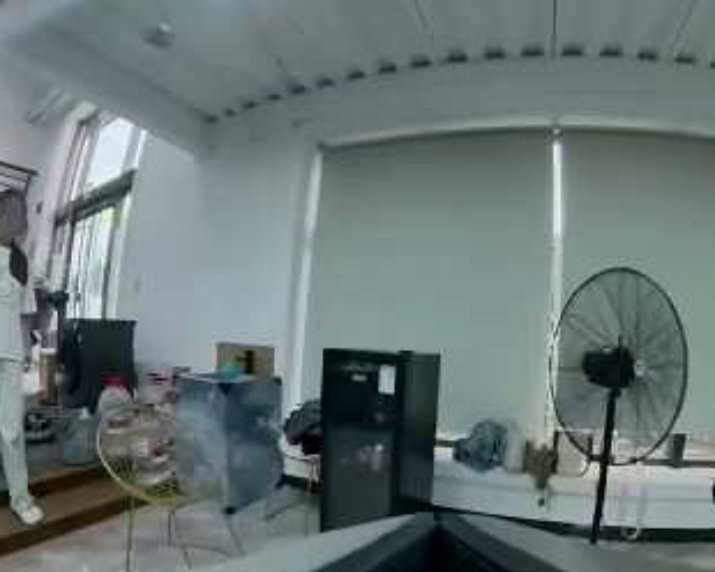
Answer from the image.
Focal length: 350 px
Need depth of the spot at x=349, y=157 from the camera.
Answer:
281.5 centimeters
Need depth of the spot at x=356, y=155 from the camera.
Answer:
278.9 centimeters
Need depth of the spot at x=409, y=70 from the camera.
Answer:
236.3 centimeters
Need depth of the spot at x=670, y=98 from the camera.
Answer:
156.8 centimeters
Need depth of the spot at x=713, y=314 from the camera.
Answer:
145.1 centimeters
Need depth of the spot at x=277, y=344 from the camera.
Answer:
258.0 centimeters
